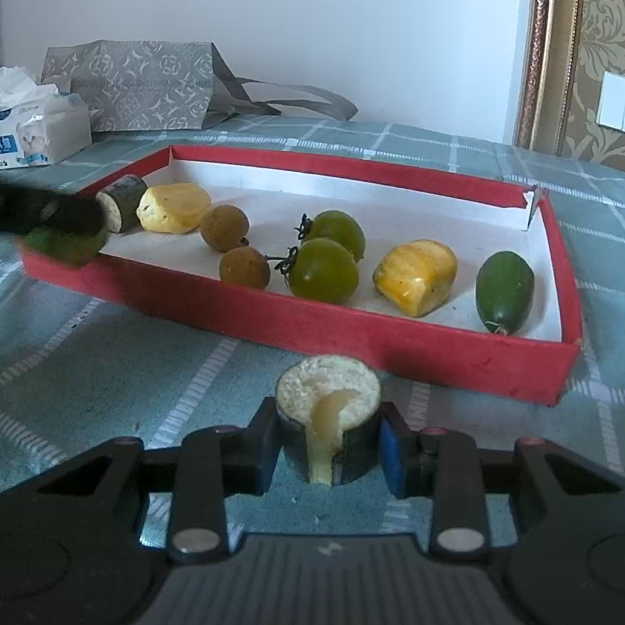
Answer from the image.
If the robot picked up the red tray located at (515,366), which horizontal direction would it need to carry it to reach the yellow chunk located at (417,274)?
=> left
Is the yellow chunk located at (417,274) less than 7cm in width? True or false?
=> true
